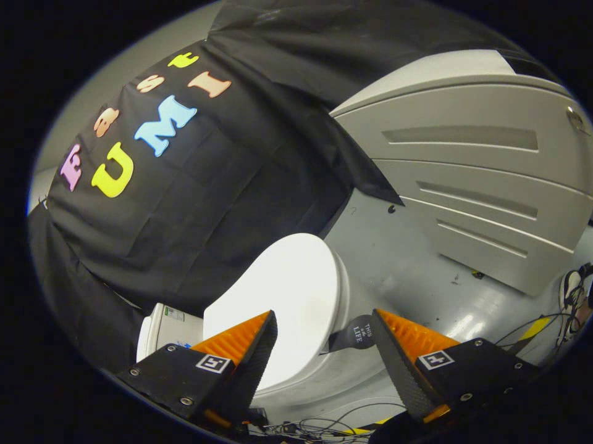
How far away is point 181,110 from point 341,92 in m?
0.875

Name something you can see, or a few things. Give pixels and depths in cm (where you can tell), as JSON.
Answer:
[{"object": "large grey panelled cabinet", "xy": [481, 179], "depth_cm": 15.4}, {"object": "tank", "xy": [163, 330]}, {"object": "small dark tag", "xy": [357, 333]}, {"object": "shoe", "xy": [571, 296]}]

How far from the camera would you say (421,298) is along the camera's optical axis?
44.4cm

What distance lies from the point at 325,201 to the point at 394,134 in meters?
0.954

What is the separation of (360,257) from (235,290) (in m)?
0.522

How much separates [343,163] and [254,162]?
502 millimetres

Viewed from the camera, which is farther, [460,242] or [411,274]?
[411,274]

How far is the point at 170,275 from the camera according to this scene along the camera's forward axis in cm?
95.3

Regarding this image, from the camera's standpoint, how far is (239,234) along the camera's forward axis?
1052 millimetres

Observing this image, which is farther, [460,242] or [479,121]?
[460,242]

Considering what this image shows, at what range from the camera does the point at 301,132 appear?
1049 millimetres

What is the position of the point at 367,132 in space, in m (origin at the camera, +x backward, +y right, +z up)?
(-0.263, 0.101, 0.157)

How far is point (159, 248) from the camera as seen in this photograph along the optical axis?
0.927 meters

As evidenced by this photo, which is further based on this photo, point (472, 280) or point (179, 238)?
point (179, 238)

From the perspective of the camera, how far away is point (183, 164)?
0.922 metres

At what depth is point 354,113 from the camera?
24.1 centimetres

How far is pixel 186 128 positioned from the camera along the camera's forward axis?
0.888 m

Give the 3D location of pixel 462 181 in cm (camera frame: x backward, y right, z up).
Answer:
(-18.7, 20.5, 6.3)
